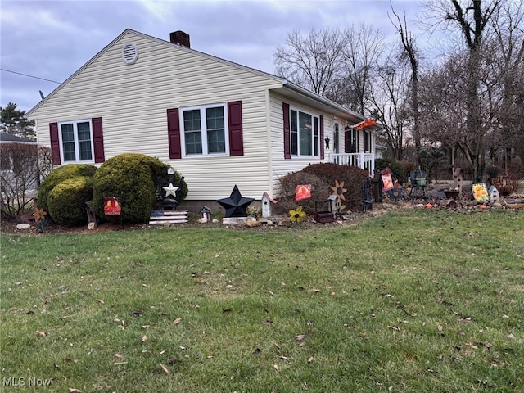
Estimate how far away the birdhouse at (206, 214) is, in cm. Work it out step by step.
Opposite edges: (205, 206), (205, 222)
Actual span ≈ 39.4 cm
Apparent span = 222 − 206 = 16 px
Focal length ≈ 360 px
Distance from the camera = focal length × actual span ÷ apparent span = 360 × 39.4 ÷ 16 = 886.5 cm
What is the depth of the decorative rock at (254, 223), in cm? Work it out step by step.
Opposite edges: (245, 223), (261, 223)
Actual span ≈ 35.6 cm
Apparent span = 261 − 245 = 16 px
Distance from the camera = focal length × actual span ÷ apparent span = 360 × 35.6 ÷ 16 = 801.0 cm
